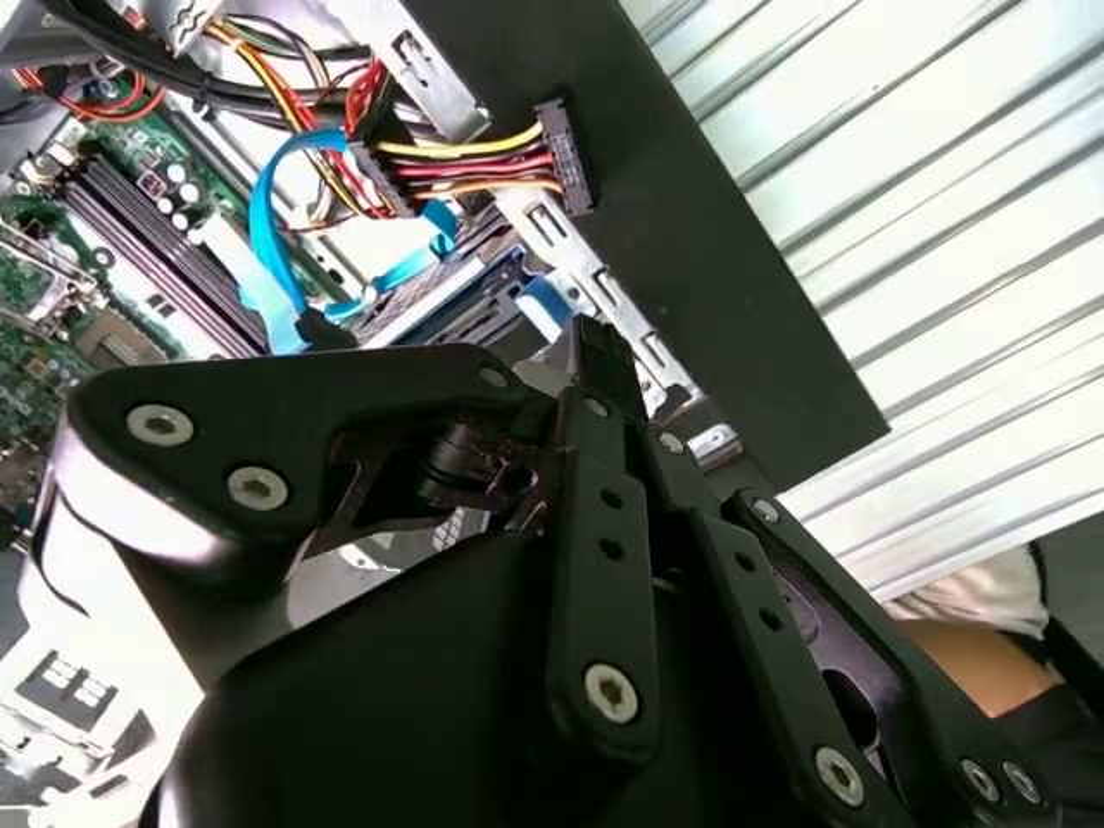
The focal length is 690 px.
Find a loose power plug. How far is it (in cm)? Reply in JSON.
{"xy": [561, 154], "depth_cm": 14.1}
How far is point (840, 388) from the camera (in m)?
0.183
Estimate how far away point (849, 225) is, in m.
0.332
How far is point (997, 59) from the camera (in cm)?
29.1
